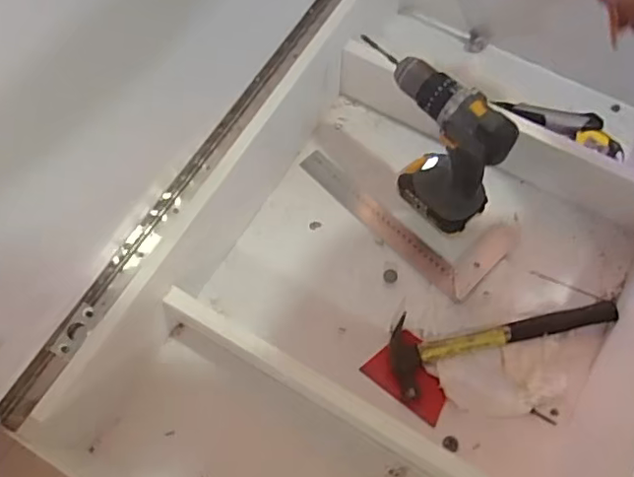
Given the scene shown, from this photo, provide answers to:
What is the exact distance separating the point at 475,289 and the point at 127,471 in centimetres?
48.7

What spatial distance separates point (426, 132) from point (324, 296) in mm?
294

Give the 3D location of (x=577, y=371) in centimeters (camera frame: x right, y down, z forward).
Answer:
(32.4, 16.5, 71.6)

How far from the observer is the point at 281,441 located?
70.6 cm

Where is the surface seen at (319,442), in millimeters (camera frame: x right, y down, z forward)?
(3, 249, 704)

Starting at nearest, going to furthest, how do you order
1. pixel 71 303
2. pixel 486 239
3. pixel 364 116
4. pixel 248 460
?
pixel 71 303
pixel 248 460
pixel 486 239
pixel 364 116

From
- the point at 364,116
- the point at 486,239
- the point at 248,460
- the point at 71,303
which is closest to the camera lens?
the point at 71,303

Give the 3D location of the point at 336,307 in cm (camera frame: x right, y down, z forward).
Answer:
(2.5, 9.2, 76.3)

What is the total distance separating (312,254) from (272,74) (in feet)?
0.80

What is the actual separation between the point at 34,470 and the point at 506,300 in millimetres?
572

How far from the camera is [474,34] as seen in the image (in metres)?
0.91

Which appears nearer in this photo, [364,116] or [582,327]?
[582,327]

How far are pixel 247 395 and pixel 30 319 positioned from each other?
0.950 feet

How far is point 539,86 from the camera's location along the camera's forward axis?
89.7cm

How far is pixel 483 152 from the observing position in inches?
25.17

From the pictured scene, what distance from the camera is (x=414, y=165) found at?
0.81 m

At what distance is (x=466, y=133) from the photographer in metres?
0.64

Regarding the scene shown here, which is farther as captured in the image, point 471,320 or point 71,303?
point 471,320

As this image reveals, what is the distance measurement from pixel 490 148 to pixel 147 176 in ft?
1.22

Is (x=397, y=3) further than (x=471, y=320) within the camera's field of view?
Yes

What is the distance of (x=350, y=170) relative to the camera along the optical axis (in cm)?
83.6

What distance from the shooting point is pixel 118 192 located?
573 mm

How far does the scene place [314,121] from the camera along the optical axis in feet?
2.89
